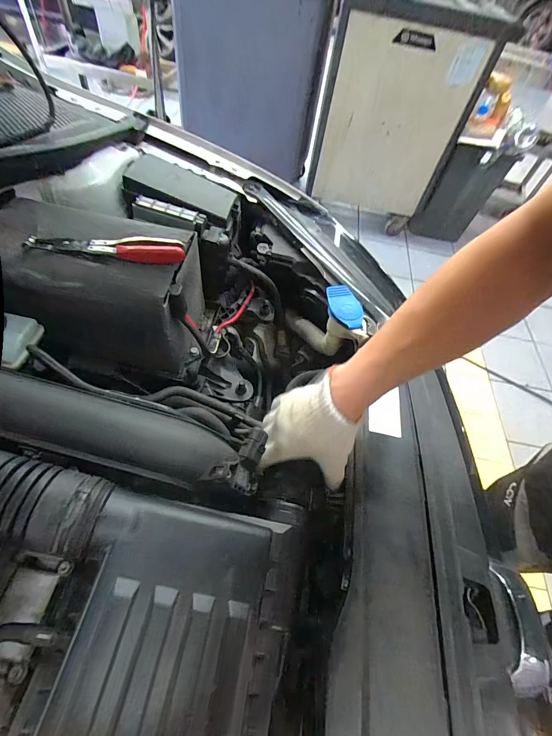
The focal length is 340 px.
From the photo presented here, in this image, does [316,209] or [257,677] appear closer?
[257,677]

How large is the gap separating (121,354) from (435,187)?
71.88 inches

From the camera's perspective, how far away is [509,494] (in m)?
0.619

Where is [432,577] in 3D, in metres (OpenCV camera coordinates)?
(0.174, 0.233, 0.374)

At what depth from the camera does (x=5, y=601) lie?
32.7 cm

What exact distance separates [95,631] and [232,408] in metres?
0.329

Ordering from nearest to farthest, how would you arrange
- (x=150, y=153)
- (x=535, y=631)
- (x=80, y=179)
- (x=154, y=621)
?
1. (x=154, y=621)
2. (x=535, y=631)
3. (x=80, y=179)
4. (x=150, y=153)

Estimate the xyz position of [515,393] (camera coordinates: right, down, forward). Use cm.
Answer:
(105.6, 11.3, 148.2)

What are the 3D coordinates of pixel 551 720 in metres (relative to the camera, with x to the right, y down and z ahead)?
(0.373, 0.478, 0.456)

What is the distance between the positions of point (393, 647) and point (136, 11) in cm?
218.9

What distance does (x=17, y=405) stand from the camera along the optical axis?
13.55 inches

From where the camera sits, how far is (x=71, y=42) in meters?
1.740

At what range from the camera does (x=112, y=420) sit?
0.373 meters

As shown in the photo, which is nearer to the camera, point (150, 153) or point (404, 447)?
point (404, 447)

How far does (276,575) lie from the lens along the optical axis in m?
0.343

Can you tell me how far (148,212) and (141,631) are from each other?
573 mm

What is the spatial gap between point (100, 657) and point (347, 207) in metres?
2.302

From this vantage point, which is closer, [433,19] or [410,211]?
[433,19]

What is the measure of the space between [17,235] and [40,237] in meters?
0.030

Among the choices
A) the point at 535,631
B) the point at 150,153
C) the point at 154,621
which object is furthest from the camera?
the point at 150,153

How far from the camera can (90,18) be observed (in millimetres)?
1607

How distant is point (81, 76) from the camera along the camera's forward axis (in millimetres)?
1731

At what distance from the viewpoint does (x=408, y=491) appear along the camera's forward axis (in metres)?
0.425
